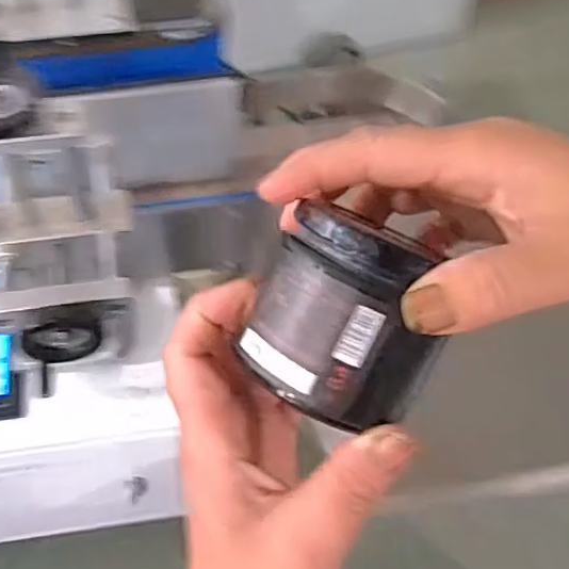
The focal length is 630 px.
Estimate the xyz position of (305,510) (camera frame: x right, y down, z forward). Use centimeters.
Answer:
(0.5, 7.3, 21.8)

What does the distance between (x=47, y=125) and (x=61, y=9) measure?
11.37 inches

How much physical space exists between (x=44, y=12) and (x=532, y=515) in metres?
1.15

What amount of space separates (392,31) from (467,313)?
90.81 inches

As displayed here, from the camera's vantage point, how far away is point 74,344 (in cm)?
52.2

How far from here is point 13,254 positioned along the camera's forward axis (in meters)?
0.55

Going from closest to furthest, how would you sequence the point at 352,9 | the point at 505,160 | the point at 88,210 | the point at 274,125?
the point at 505,160, the point at 88,210, the point at 274,125, the point at 352,9

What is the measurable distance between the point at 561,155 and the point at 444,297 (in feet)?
0.20

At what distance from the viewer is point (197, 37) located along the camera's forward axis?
0.69m

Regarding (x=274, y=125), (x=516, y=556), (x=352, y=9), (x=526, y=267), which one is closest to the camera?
(x=526, y=267)

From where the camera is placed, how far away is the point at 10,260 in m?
0.55

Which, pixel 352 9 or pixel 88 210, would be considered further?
pixel 352 9

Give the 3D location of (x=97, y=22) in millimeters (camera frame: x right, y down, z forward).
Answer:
(-217, -306, 683)

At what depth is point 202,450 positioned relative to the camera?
0.23m

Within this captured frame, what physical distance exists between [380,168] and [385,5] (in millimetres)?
2241

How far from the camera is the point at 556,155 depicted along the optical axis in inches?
8.31

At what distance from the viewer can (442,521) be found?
51.51 inches

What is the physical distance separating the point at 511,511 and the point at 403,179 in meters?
1.19

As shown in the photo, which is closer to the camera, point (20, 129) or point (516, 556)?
point (20, 129)

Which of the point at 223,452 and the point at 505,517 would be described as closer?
the point at 223,452

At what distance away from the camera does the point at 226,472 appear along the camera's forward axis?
0.23 m

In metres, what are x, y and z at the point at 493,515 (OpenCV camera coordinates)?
(0.368, 0.414, 1.280)

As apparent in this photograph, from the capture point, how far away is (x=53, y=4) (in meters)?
0.65
